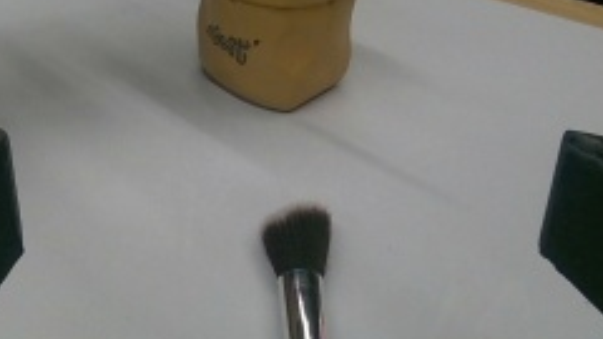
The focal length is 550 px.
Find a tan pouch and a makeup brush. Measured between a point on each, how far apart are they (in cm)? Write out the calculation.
Tan pouch: pixel (277, 3), depth ≈ 24.7 cm
Makeup brush: pixel (297, 229), depth ≈ 19.8 cm
Difference in the image plane ≈ 9.4 cm
Depth difference = 24.7 − 19.8 = 4.9 cm
Straight-line distance = √(difference in the image plane² + depth difference²) = √(9.4² + 4.9²) = 10.6 cm
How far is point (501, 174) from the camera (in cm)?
24.5
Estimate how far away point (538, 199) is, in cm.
23.2
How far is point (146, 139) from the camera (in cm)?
26.8
